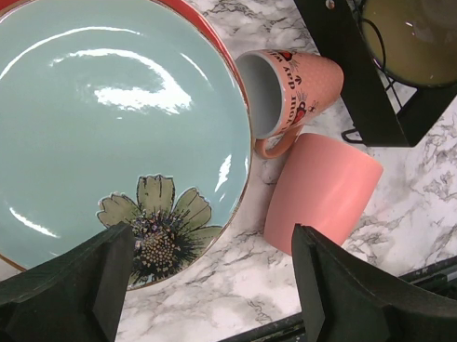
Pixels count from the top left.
Taking horizontal pixel position as a number rising toward the right, does the flower seen at x=172, y=234 score higher than the lettered salmon mug seen at x=290, y=85?
(a) no
(b) yes
a
If this photo were rotated 180 degrees, which would then sit nearer the top edge, the pink mug seen at x=328, y=182 or the flower seen at x=172, y=234?
(a) the pink mug
(b) the flower
b
Sliding the flower seen at x=172, y=234 toward the pink mug seen at x=328, y=182? Push it right or left, as the camera sees it?
(a) left
(b) right
b
If this picture were rotated 90 degrees clockwise, which of the lettered salmon mug seen at x=290, y=85 or the flower seen at x=172, y=234 would be further left?
(a) the flower
(b) the lettered salmon mug
a
